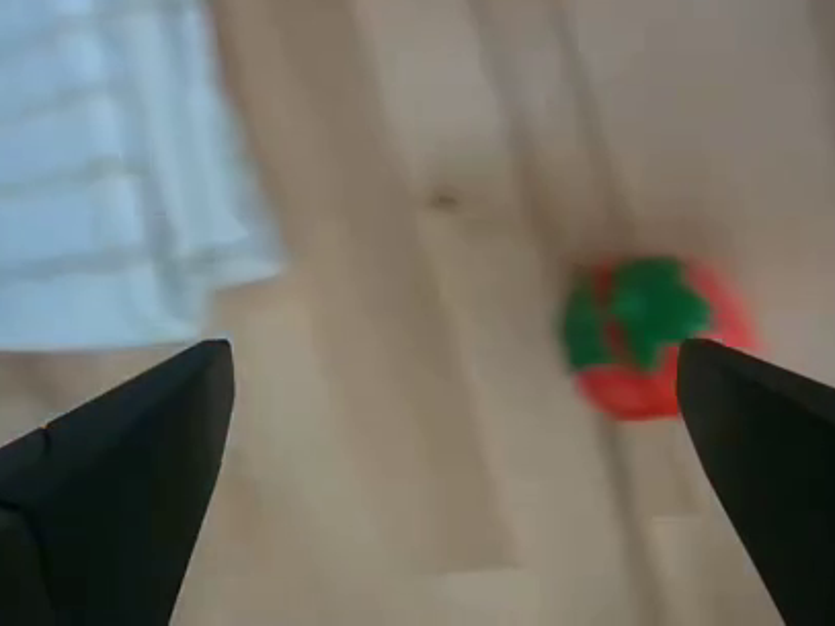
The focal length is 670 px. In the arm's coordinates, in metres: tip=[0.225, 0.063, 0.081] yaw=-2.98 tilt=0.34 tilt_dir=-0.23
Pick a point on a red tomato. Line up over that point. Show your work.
Red tomato: at (651, 339)
Going straight down, the gripper lands at: (547, 252)
Error right in the picture ≈ 0.028 m
Error up in the picture ≈ -0.012 m
Picture right, in the arm's axes = (cos(yaw), sin(yaw)) = (cos(-2.98), sin(-2.98)) = (-0.987, -0.161)
Picture up, in the arm's axes = (-sin(yaw), cos(yaw)) = (0.161, -0.987)
Move = error right * picture right + error up * picture up = 0.028 * (-0.987, -0.161) + (-0.012) * (0.161, -0.987) = (-0.030, 0.007) m
Goal = tip + move = (0.225, 0.063) + (-0.030, 0.007) = (0.195, 0.070) m
Distance to move = sqrt((-0.030)^2 + 0.007^2) = 0.031 m
Lined up already (within 0.02 m)? 0.031 >= 0.02, so no
